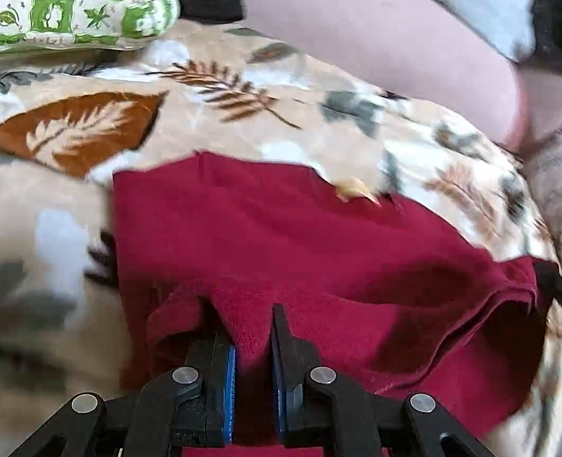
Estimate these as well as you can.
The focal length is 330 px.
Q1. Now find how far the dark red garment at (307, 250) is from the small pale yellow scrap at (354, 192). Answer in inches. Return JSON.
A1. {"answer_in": 4.2}

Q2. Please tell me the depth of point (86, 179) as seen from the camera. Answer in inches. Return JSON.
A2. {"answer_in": 8.6}

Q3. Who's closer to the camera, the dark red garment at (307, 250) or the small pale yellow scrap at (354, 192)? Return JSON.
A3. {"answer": "dark red garment"}

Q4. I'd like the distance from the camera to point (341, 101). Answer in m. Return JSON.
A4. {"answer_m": 0.430}

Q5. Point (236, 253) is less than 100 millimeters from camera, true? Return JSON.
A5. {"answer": false}

